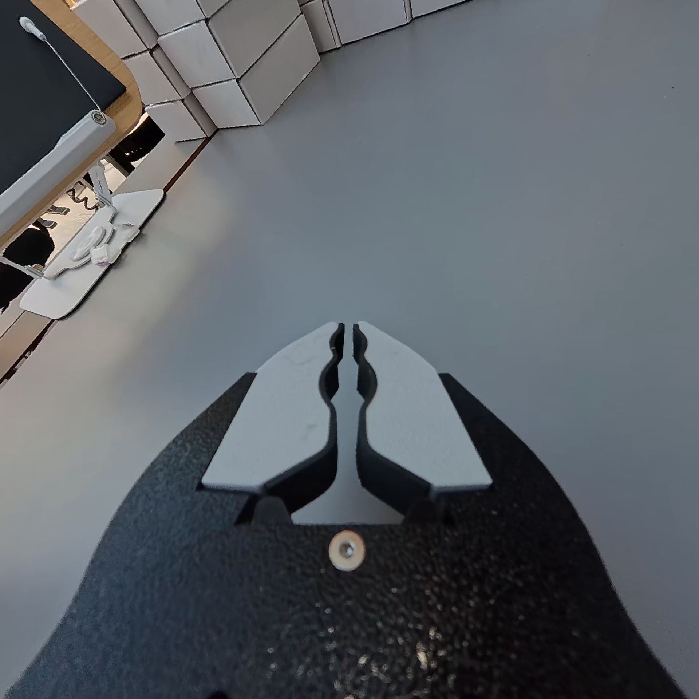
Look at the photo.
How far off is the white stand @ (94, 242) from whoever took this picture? 15.8 inches
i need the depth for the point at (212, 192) 14.7 inches
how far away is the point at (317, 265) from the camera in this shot 9.4 inches
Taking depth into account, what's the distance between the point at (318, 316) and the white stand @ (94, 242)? 15.5 inches
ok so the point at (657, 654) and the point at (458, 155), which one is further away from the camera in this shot the point at (458, 155)
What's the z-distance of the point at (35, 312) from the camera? 15.1 inches
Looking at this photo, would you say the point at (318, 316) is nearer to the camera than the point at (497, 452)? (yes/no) no
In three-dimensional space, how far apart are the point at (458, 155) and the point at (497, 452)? 10.0 inches
